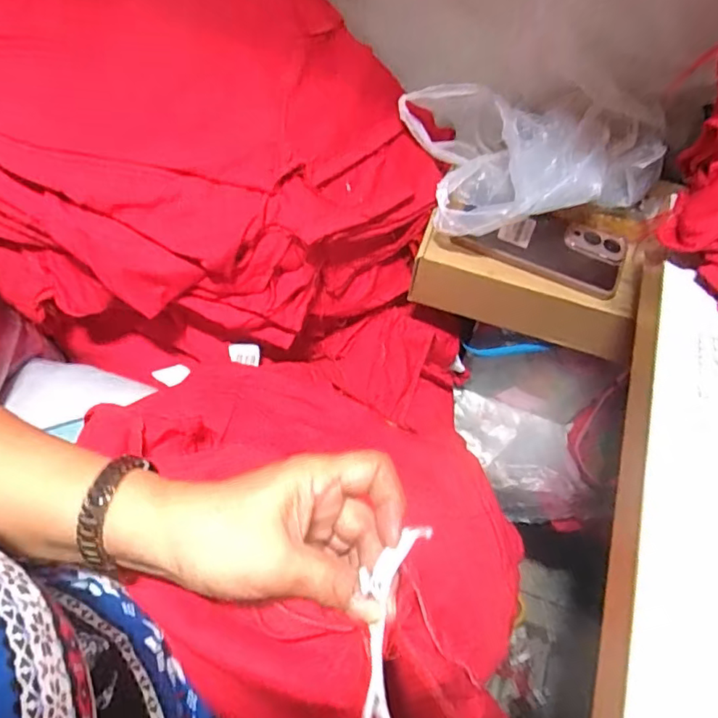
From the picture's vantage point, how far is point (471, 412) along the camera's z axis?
0.74 meters

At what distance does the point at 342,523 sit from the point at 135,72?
0.45m

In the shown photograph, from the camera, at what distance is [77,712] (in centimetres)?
20.2

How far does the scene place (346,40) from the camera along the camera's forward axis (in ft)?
1.82

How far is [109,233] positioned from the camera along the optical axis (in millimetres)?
494

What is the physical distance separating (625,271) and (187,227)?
40.7cm

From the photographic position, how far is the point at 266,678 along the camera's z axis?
285mm

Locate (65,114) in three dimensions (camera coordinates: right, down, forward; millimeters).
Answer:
(-257, -213, 493)

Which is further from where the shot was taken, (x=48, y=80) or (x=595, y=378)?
(x=595, y=378)

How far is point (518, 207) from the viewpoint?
1.567 feet

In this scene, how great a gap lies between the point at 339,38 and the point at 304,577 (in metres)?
0.50

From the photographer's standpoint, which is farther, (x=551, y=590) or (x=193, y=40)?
(x=551, y=590)

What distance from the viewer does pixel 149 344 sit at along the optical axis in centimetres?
62.9

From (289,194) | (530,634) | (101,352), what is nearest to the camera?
(289,194)

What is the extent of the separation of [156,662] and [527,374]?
522 millimetres

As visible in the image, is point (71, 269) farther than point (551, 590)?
No

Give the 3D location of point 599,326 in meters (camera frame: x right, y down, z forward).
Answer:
(0.227, -0.031, 0.533)

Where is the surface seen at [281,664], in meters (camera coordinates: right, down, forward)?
(-0.039, 0.156, 0.288)

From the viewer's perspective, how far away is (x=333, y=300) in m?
0.58

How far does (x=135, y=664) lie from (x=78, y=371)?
1.204ft

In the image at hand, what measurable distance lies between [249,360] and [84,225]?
198 millimetres

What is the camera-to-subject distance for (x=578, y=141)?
498 millimetres

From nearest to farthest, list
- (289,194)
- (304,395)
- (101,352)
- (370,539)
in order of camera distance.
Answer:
(370,539), (289,194), (304,395), (101,352)
